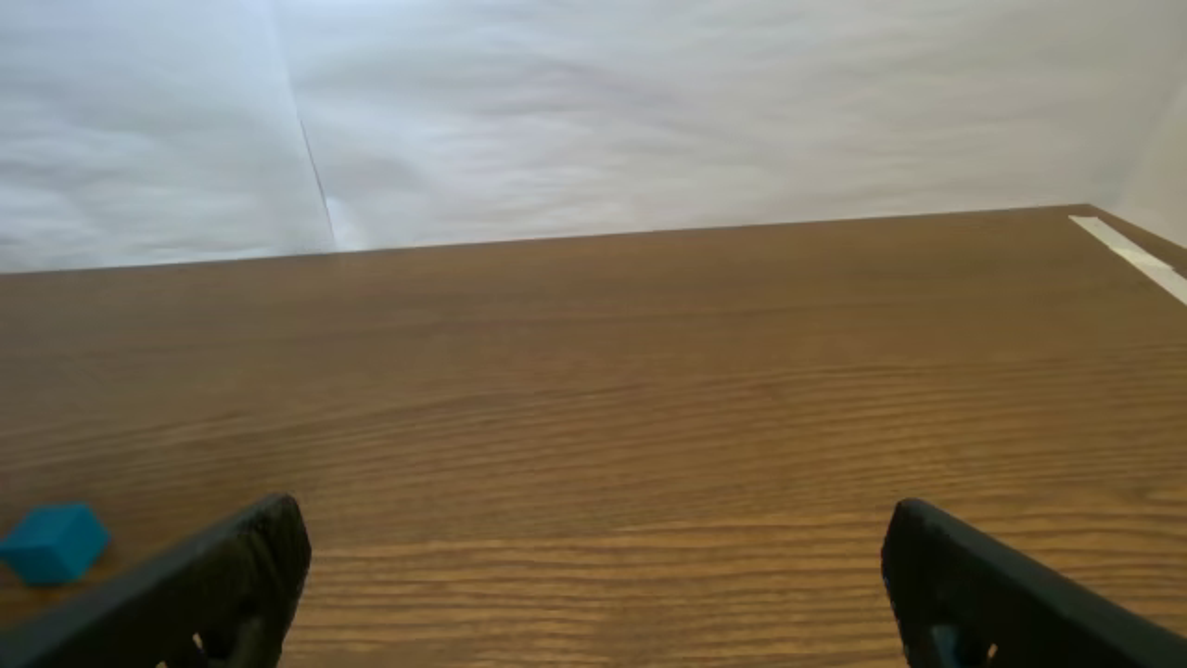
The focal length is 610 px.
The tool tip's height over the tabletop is 0.17 m.
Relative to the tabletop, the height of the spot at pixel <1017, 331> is 0.00 m.
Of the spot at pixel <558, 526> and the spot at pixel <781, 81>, the spot at pixel <558, 526> is lower.
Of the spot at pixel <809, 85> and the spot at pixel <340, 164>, the spot at pixel <809, 85> is higher.
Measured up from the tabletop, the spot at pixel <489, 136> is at 0.11 m.
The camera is 0.25 m above the tabletop.
